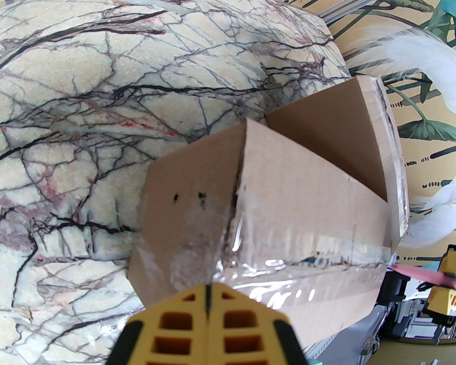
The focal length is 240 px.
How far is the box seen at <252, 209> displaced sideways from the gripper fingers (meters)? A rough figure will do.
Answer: Right 0.03 meters.
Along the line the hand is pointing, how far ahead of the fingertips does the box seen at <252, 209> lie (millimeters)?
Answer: 26 millimeters.
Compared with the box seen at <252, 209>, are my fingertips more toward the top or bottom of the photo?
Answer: Bottom.
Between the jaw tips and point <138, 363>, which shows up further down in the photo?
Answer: Point <138, 363>.
